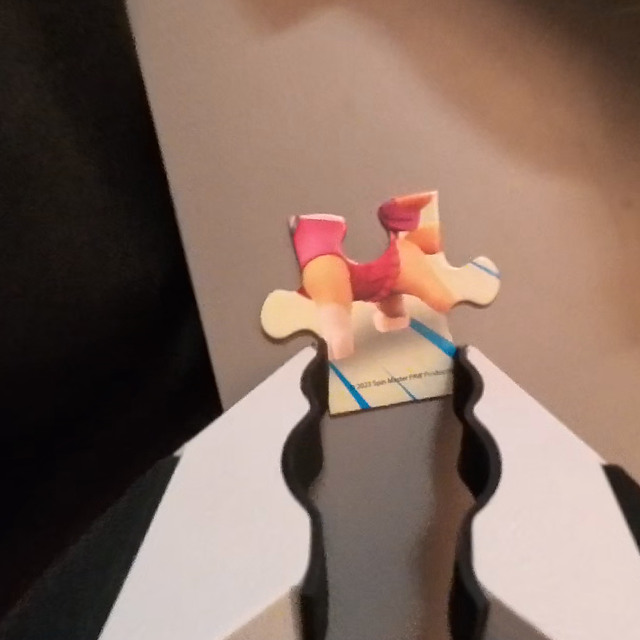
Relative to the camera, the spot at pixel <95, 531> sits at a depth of 8.0 cm.
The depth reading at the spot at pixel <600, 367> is 14.6 cm.
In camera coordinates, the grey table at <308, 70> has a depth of 16.7 cm.
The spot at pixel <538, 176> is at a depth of 15.3 cm.
